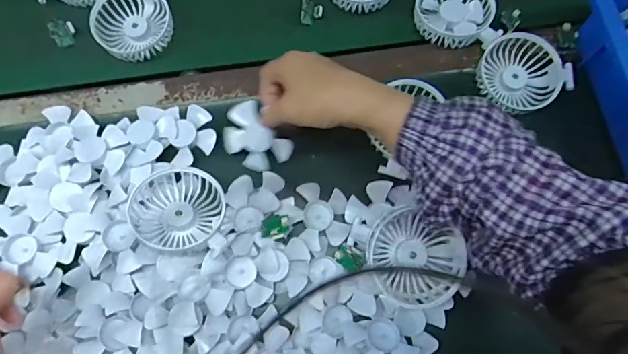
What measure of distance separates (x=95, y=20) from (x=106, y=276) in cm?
29.4

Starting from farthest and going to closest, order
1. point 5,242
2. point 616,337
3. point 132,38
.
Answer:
point 132,38
point 5,242
point 616,337

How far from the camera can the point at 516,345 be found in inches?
17.84

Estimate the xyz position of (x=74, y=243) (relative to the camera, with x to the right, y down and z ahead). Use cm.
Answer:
(-23.9, 6.6, 43.3)

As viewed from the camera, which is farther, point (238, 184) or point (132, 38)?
point (132, 38)

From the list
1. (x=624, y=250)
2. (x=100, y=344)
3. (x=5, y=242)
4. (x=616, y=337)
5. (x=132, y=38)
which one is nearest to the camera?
(x=616, y=337)

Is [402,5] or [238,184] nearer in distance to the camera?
[238,184]

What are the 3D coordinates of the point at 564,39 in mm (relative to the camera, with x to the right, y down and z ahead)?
(295, -162, 511)

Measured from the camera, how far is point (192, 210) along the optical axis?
436mm

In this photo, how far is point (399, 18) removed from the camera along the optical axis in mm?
525

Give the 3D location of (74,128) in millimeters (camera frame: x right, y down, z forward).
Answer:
(-260, -52, 470)

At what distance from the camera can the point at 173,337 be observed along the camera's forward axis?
408 millimetres

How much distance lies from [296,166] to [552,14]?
37.2cm

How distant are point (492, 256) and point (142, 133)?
369 mm

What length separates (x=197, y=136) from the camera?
0.48 meters

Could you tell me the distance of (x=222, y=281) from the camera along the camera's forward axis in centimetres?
41.6

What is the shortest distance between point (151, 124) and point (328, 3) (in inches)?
10.10

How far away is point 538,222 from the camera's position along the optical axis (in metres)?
0.29

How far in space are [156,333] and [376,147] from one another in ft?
0.95

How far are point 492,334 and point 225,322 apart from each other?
0.994 ft

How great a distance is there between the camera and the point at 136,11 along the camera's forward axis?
528 mm

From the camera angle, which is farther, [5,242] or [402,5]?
[402,5]

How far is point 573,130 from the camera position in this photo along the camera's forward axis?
534 millimetres
